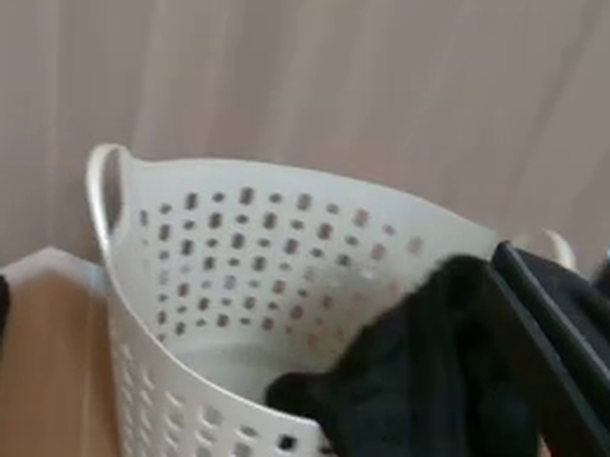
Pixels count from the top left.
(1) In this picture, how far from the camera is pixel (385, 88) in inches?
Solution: 40.2 inches.
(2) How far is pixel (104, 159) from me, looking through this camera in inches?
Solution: It's about 28.2 inches away.
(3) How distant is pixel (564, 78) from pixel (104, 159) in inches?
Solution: I'd say 24.9 inches.
